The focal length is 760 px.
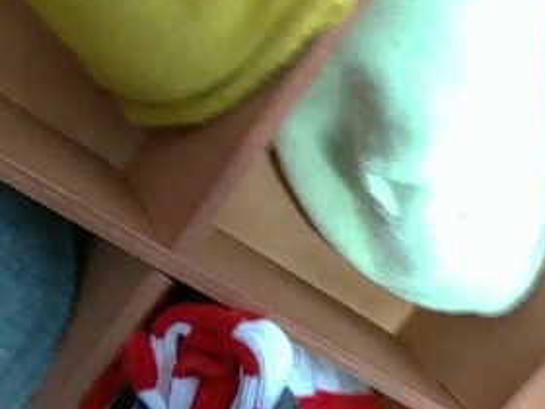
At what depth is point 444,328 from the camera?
0.593 feet

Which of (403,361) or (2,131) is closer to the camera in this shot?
(2,131)

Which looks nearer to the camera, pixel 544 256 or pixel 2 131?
pixel 2 131

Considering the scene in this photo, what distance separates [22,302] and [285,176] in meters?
0.07

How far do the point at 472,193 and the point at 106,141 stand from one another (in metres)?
0.07

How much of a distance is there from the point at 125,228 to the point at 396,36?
0.167ft

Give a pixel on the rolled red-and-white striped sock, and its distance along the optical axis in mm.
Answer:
(220,355), 121 mm

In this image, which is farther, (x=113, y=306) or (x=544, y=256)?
(x=544, y=256)

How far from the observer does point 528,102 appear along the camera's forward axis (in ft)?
0.43

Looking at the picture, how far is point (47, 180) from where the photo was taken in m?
0.11

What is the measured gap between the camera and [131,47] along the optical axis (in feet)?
0.39

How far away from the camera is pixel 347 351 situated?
0.14 m

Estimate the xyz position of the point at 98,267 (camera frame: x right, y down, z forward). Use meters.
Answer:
(-0.031, 0.011, 0.136)

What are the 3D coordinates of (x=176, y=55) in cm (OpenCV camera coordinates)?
(-1.4, -2.2, 11.7)

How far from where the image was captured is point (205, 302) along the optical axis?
0.422 feet

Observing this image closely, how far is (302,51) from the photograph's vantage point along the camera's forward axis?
11.8cm

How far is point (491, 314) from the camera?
167 mm

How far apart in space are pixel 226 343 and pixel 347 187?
4.2 cm
